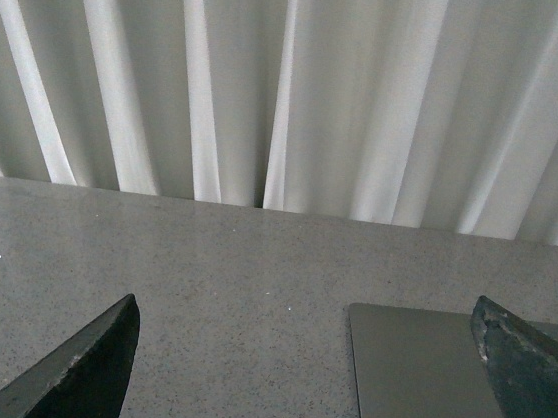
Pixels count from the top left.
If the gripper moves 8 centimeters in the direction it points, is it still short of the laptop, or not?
yes
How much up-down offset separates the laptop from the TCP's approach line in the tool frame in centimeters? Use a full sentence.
In the end effector's frame, the laptop's up/down displacement from the approach line is 27.6 centimeters down.
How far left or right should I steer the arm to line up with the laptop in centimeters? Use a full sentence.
The lateral move that lines the hand up with the laptop is 15.2 centimeters right.
